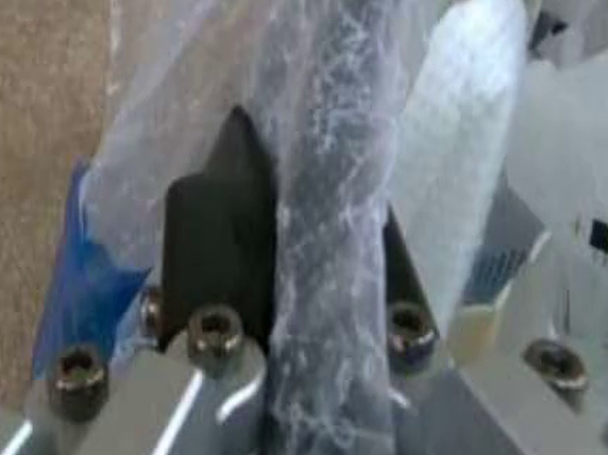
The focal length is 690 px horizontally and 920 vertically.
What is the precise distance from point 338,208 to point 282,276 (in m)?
0.01

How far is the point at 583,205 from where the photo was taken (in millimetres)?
175

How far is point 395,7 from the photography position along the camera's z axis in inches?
4.33

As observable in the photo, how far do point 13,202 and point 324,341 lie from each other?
34.4 centimetres

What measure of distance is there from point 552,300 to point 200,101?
0.09 m

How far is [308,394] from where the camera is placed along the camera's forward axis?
0.321 ft

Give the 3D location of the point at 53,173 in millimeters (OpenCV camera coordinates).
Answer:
(-154, -25, 409)

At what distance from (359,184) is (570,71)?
97mm

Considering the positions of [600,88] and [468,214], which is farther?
[600,88]

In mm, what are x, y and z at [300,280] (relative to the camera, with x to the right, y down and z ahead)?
(-1, 6, 103)

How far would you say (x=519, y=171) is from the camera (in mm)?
178

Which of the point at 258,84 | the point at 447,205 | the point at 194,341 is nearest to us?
the point at 194,341

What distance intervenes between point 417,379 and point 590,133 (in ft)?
0.32

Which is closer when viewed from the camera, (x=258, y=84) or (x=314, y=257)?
(x=314, y=257)

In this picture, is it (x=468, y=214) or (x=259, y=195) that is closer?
(x=259, y=195)

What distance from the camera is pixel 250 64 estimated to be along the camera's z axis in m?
0.13

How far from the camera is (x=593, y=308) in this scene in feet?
0.58

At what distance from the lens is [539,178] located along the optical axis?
17.7 centimetres

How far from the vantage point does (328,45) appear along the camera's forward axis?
0.11 m

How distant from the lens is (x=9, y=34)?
42.9cm

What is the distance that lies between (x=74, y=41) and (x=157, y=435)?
15.94 inches

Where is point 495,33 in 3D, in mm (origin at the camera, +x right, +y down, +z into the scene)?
(40, -31, 152)

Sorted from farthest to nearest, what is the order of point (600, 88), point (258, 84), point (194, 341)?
point (600, 88) → point (258, 84) → point (194, 341)
